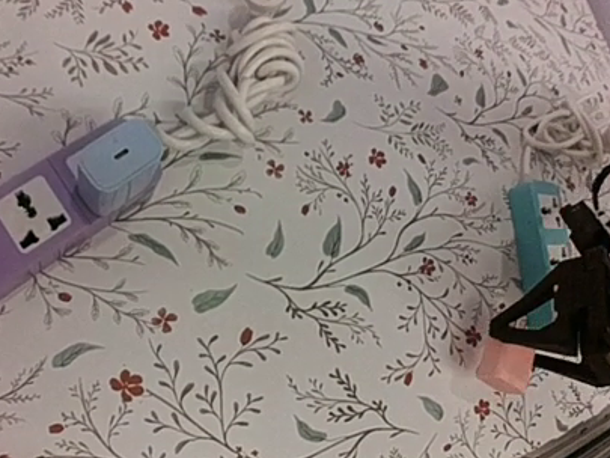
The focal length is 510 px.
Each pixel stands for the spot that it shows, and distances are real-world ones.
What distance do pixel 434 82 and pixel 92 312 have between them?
1.199 feet

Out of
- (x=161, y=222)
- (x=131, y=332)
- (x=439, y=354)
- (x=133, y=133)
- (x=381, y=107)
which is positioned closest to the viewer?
(x=133, y=133)

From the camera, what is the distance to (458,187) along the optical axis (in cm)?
44.6

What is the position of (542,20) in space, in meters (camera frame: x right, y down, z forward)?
(0.331, -0.287, 0.620)

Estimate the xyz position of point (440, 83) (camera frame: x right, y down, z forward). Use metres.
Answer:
(0.132, -0.140, 0.473)

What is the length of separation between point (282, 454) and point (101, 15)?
0.331 m

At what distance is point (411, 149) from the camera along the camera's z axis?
0.432 metres

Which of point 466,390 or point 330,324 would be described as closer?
point 330,324

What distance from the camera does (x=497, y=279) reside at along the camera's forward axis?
44.2 centimetres

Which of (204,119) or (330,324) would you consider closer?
(204,119)

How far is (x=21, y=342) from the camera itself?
26.0cm

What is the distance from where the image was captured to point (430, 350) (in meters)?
0.388

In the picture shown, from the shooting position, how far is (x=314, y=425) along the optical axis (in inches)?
12.95

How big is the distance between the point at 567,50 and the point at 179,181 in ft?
1.915

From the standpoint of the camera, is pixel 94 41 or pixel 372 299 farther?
pixel 372 299

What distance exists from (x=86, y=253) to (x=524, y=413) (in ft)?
1.281

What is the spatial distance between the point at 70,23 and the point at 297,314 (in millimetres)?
262

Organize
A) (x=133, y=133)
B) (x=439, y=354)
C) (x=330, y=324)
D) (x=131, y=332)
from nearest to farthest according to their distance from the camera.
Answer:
(x=133, y=133) < (x=131, y=332) < (x=330, y=324) < (x=439, y=354)

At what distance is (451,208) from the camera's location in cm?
43.5

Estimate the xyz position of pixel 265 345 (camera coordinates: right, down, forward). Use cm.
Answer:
(-2.5, 7.6, 32.8)

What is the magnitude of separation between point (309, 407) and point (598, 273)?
8.40 inches

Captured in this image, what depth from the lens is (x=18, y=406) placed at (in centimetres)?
24.9

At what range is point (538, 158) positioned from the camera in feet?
1.707
